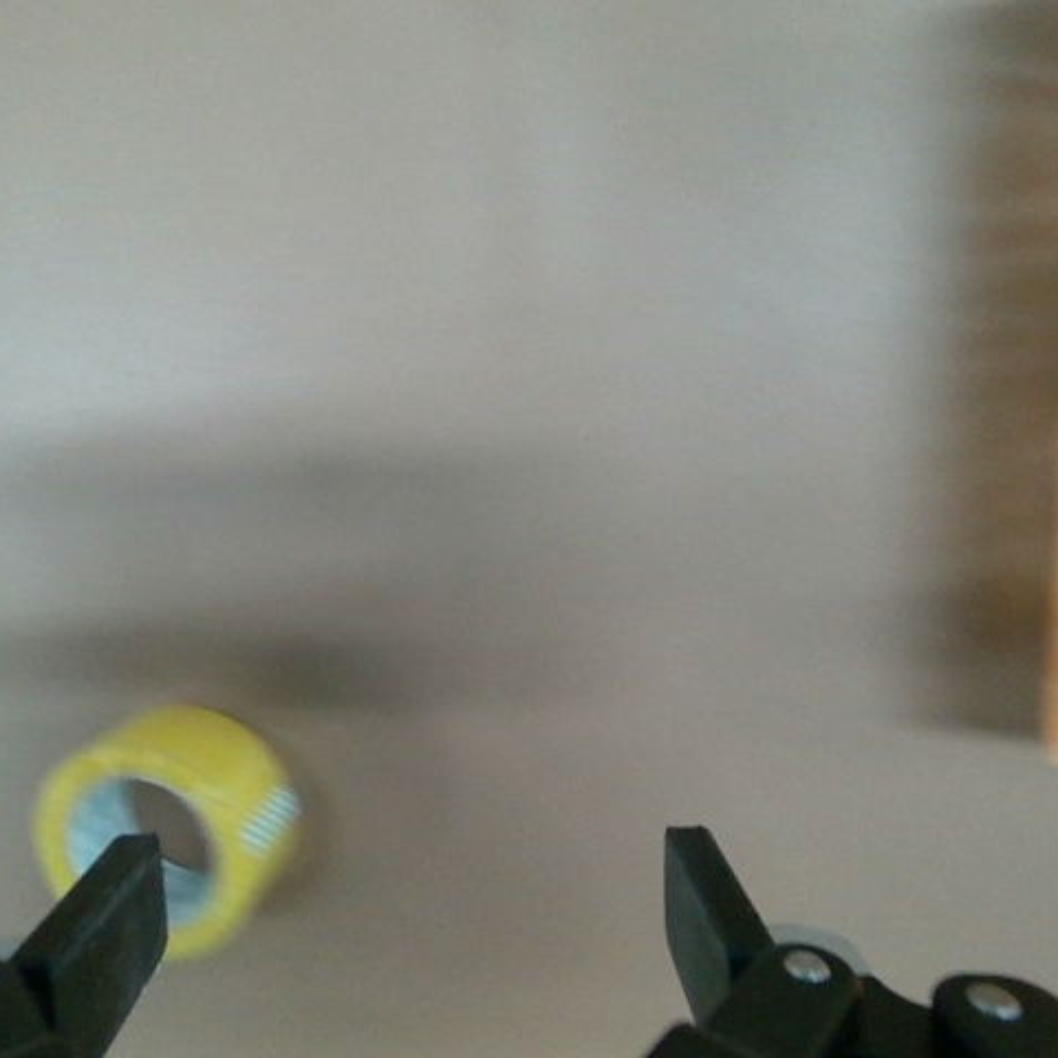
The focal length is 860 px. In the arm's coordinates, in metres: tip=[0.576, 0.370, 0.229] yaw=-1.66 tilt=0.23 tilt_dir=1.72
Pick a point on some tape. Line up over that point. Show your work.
Tape: at (239, 792)
Where the gripper would land: (556, 583)
Gap right in the picture ~ -0.125 m
Gap up in the picture ~ -0.081 m
Picture right, in the arm's axes = (cos(yaw), sin(yaw)) = (cos(-1.66), sin(-1.66)) = (-0.089, -0.996)
Picture up, in the arm's axes = (-sin(yaw), cos(yaw)) = (0.996, -0.089)
Move = gap right * picture right + gap up * picture up = -0.125 * (-0.089, -0.996) + (-0.081) * (0.996, -0.089) = (-0.070, 0.132) m
New position = tip + move = (0.576, 0.370) + (-0.070, 0.132) = (0.506, 0.502) m
Length of the move = sqrt((-0.070)**2 + 0.132**2) = 0.149 m
Already lined up (within 0.02 m)? 0.149 >= 0.02, so no
